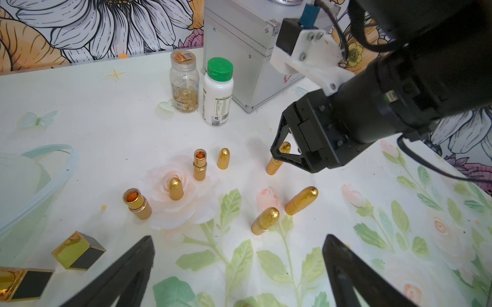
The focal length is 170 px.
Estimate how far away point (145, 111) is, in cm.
33.0
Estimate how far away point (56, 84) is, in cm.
32.4
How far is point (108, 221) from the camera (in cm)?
22.2
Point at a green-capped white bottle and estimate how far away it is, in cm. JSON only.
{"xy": [218, 90], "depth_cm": 27.8}
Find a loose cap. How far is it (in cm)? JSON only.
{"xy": [176, 188], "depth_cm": 23.2}
